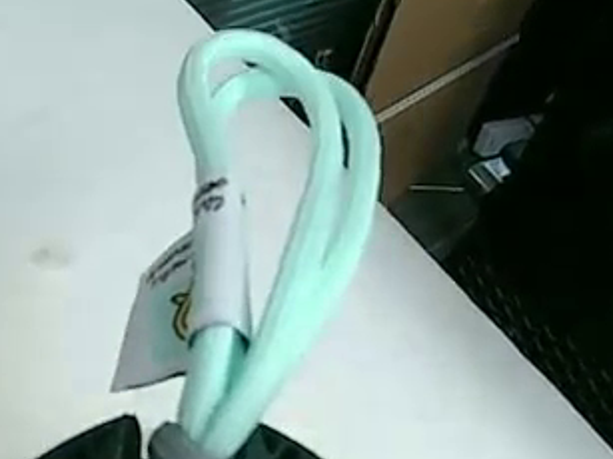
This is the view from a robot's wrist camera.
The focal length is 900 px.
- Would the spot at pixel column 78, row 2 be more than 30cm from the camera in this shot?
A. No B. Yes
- B
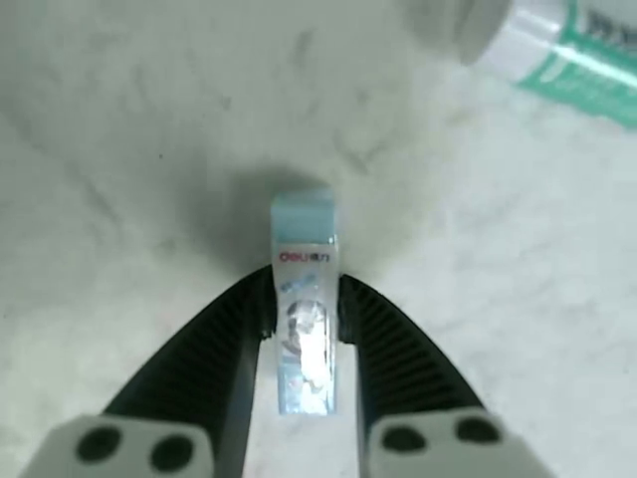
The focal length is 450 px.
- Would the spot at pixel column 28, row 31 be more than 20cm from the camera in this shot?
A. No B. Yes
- A
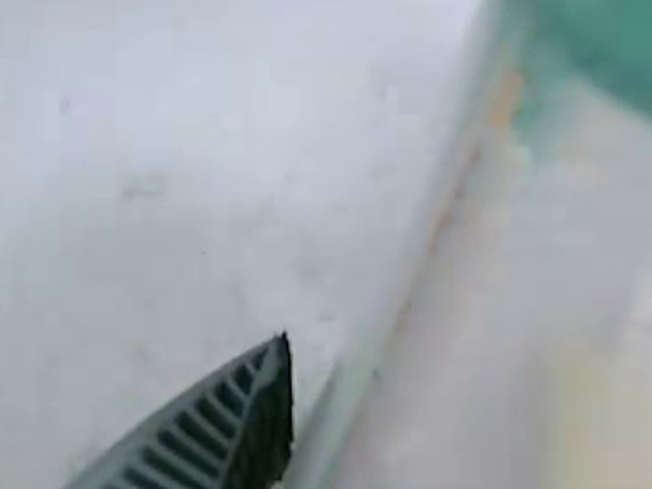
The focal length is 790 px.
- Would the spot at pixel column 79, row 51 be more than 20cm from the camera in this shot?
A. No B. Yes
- B
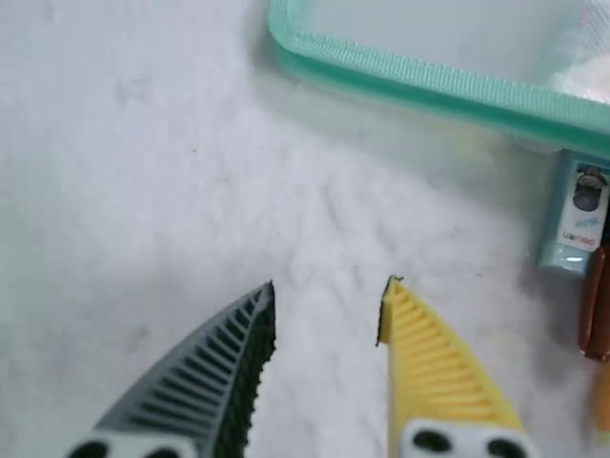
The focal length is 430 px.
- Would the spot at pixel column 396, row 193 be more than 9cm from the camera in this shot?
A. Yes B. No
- A
